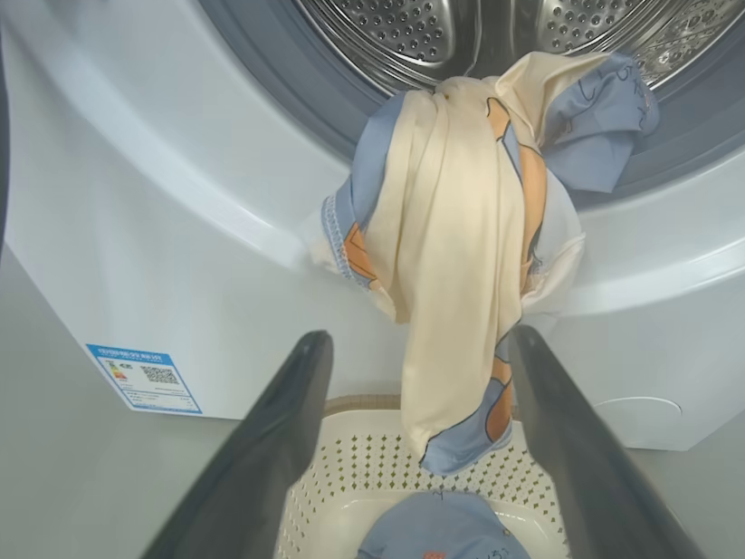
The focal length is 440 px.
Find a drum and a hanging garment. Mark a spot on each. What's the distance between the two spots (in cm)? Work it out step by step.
Drum: pixel (490, 0), depth ≈ 48.1 cm
Hanging garment: pixel (453, 245), depth ≈ 21.2 cm
Difference across the image ≈ 28.3 cm
Depth difference = 48.1 − 21.2 = 26.9 cm
Distance = √(difference across the image² + depth difference²) = √(28.3² + 26.9²) = 39.0 cm
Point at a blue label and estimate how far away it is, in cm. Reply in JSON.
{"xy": [142, 377], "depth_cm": 35.8}
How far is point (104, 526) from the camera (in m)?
0.362
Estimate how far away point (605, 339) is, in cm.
31.0
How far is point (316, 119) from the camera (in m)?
0.218
